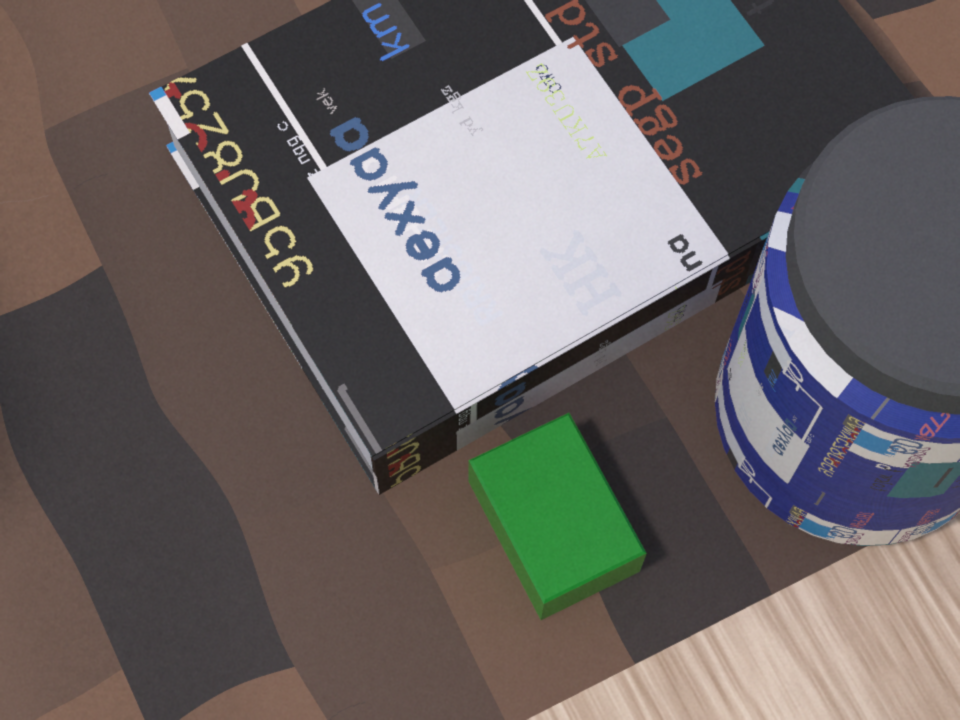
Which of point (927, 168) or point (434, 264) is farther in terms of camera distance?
point (434, 264)

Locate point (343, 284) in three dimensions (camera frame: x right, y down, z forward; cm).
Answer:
(-3.6, -2.0, 48.2)

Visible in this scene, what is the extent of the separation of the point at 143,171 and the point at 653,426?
0.547 ft

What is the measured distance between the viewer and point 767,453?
46.0 cm

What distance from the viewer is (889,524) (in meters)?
0.465

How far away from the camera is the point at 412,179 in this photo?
19.44 inches

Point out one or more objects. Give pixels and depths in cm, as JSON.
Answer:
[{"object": "book", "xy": [505, 187], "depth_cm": 49.3}]

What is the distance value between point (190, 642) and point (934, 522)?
19.9 cm

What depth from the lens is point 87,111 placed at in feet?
1.761

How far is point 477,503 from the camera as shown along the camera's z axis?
1.622ft

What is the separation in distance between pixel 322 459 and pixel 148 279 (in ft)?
0.245

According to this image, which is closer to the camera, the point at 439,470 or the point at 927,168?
the point at 927,168

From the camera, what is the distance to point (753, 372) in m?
0.442

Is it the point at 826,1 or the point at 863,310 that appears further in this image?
the point at 826,1

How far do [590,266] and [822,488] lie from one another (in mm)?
87

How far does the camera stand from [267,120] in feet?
1.640

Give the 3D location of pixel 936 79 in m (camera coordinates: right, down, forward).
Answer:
(0.137, -0.084, 0.543)

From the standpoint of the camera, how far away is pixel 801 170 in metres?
0.496
